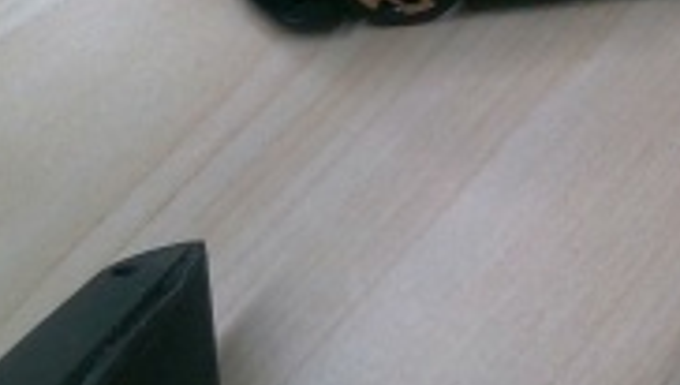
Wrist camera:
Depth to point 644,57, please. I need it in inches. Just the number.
5.1

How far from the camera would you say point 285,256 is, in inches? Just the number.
4.6

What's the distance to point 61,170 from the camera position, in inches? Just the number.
5.0

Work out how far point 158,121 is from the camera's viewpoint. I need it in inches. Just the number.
5.1

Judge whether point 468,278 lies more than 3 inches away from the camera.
yes

